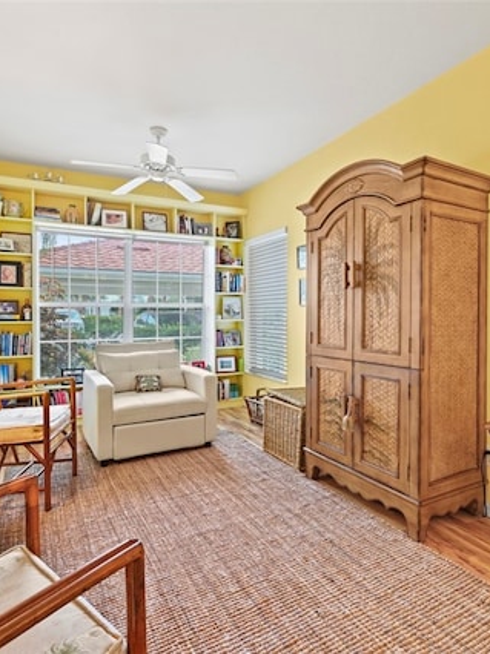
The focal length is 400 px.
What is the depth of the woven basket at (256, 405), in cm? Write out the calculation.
Edge pixels: (261, 388), (257, 425)
Actual size ≈ 39.4 cm
Size in pixels = √((261 − 257)² + (425 − 388)²) = 37 px
Distance from the camera = focal length × actual size / size in pixels = 400 × 39.4 / 37 = 425.9 cm
